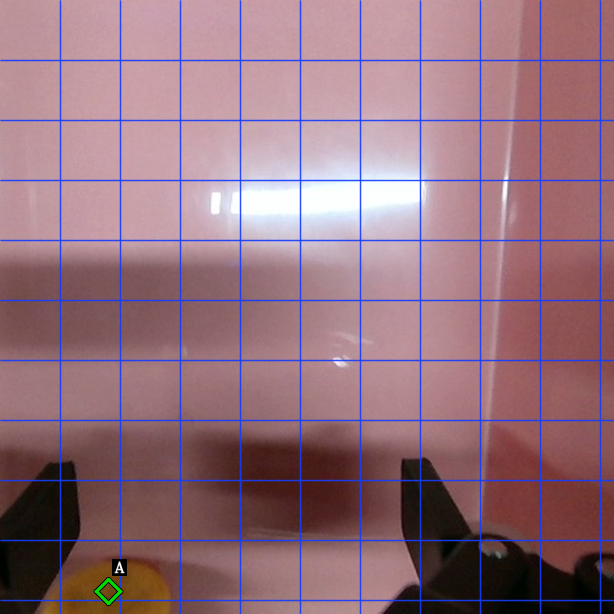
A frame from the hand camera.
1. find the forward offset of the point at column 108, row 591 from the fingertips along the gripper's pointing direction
around 1.4 cm
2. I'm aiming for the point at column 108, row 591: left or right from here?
left
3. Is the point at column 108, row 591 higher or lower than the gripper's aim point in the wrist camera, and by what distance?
4.8 cm down
